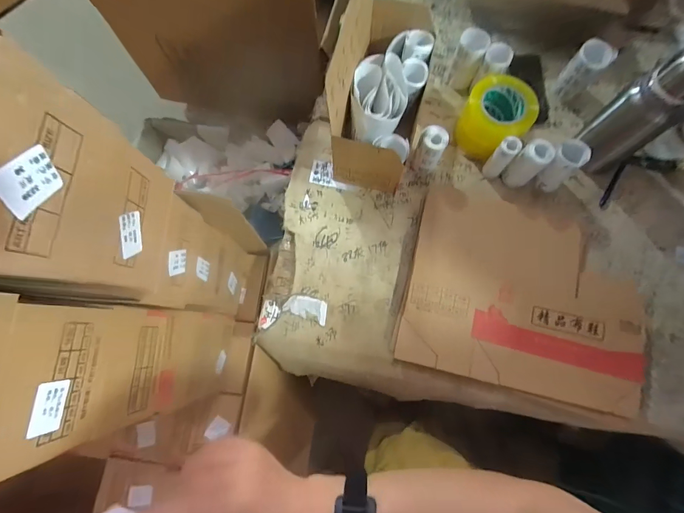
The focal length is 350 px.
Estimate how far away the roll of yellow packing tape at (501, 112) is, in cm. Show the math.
Opposite edges: (460, 150), (527, 84)
True size ≈ 18.2 cm
Size in pixels = √((527 - 460)² + (150 - 84)²) = 94 px
Distance from the camera = focal length × true size / size in pixels = 350 × 18.2 / 94 = 67.8 cm
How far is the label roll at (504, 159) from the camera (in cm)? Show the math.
Opposite edges: (517, 137), (485, 178)
True size ≈ 9.7 cm
Size in pixels = √((517 - 485)² + (178 - 137)²) = 52 px
Distance from the camera = focal length × true size / size in pixels = 350 × 9.7 / 52 = 65.3 cm
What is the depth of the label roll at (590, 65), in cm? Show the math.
Opposite edges: (608, 43), (556, 95)
True size ≈ 15.1 cm
Size in pixels = √((608 - 556)² + (95 - 43)²) = 74 px
Distance from the camera = focal length × true size / size in pixels = 350 × 15.1 / 74 = 71.4 cm
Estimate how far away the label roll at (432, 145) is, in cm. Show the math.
Opposite edges: (441, 126), (419, 168)
True size ≈ 8.9 cm
Size in pixels = √((441 - 419)² + (168 - 126)²) = 47 px
Distance from the camera = focal length × true size / size in pixels = 350 × 8.9 / 47 = 66.3 cm
